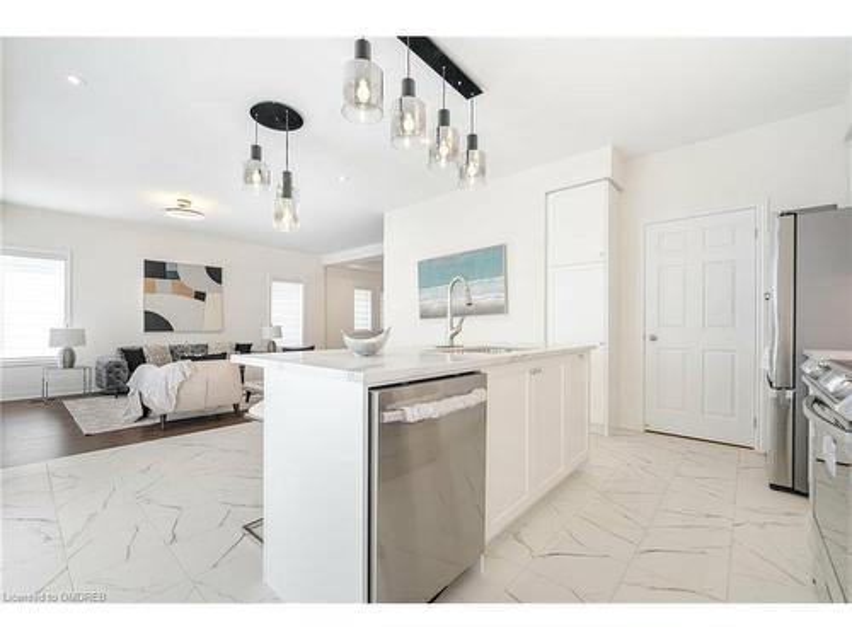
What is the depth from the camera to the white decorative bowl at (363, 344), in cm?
144.8
